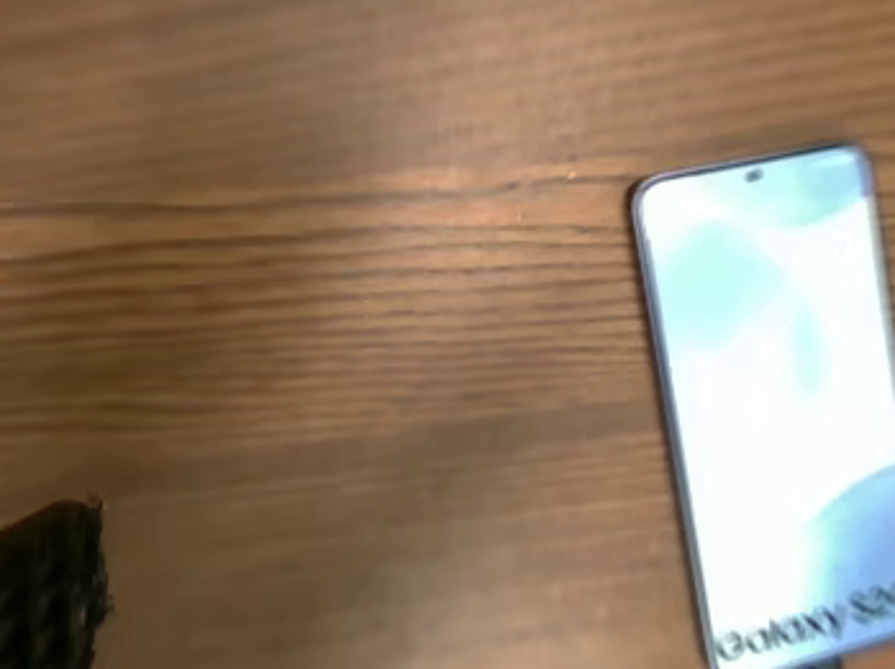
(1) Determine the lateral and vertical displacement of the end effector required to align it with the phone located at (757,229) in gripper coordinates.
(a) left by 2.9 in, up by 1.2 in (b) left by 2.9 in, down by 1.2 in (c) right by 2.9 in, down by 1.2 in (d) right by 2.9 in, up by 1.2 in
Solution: c
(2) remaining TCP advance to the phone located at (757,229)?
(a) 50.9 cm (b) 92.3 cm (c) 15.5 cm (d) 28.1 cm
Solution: c
